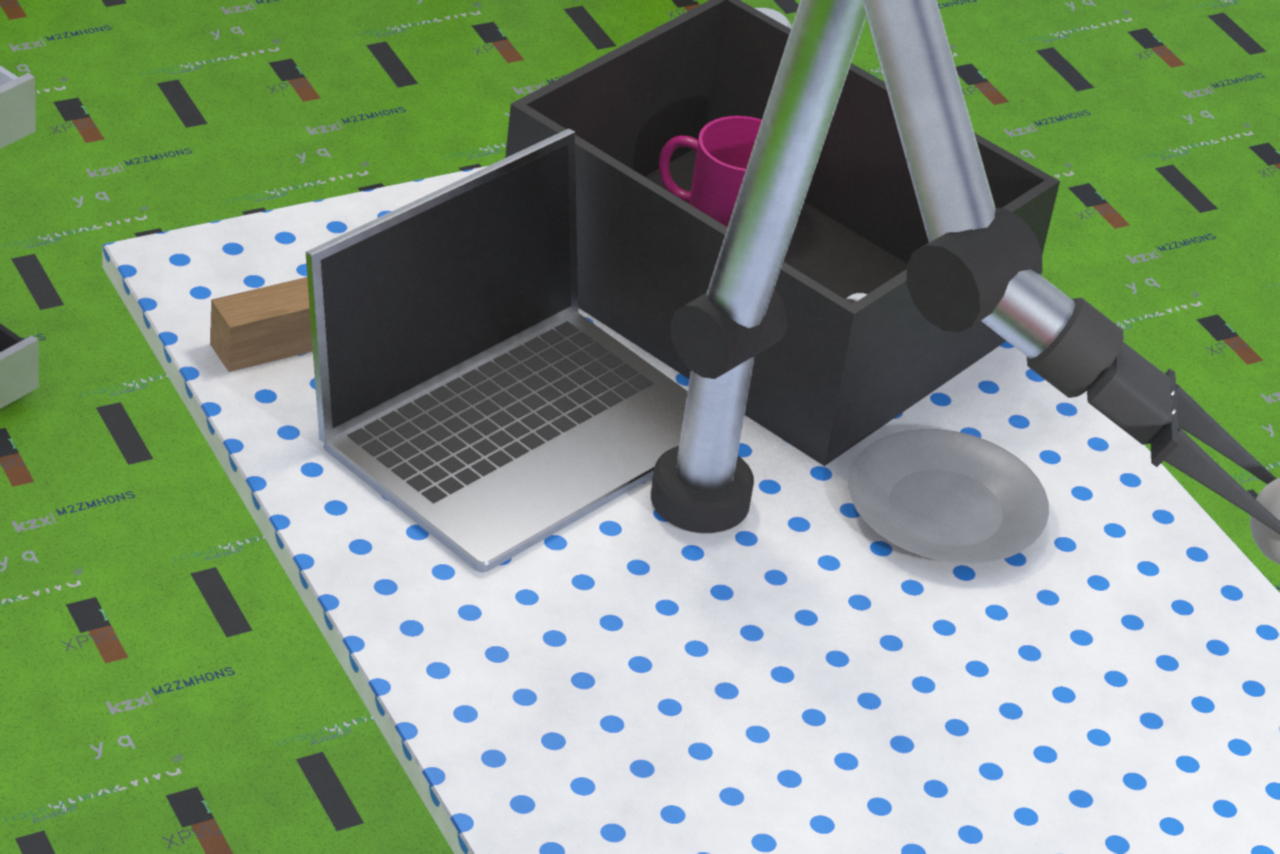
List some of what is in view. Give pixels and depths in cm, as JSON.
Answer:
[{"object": "laptop", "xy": [481, 363], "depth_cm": 280.1}, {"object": "plate", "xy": [948, 496], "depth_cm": 274.5}]

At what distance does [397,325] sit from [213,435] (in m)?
0.186

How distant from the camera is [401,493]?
265.6cm

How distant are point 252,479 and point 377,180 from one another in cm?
199.5

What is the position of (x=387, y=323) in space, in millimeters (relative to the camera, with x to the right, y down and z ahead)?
(-216, -88, 2695)

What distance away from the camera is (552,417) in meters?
2.753

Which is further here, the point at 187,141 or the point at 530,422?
the point at 187,141

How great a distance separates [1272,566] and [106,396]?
1.561 metres

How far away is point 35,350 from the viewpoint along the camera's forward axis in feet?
13.464

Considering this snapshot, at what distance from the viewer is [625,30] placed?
5.003 m

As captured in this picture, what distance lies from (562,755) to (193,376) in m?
0.539

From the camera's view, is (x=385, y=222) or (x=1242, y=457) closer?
(x=1242, y=457)

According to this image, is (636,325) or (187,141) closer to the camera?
(636,325)

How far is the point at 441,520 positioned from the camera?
2636 millimetres

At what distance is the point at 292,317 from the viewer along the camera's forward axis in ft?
9.083

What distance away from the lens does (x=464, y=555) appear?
2.611 metres

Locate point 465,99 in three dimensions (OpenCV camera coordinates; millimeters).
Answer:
(-266, -499, 4805)

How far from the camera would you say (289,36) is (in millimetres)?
4884
